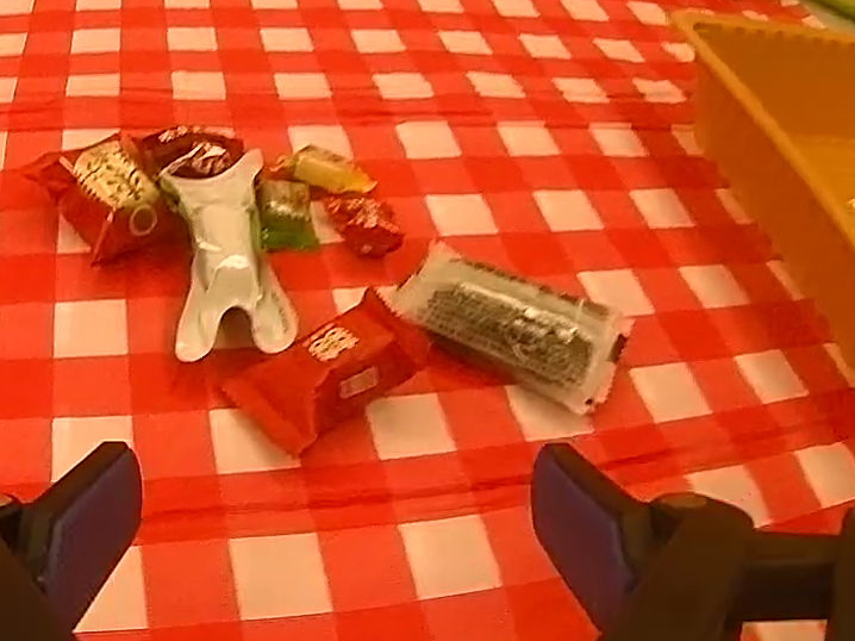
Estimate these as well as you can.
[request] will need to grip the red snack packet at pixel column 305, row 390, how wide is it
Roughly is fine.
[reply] 3 centimeters
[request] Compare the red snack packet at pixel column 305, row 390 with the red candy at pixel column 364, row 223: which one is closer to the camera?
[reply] The red snack packet, I think.
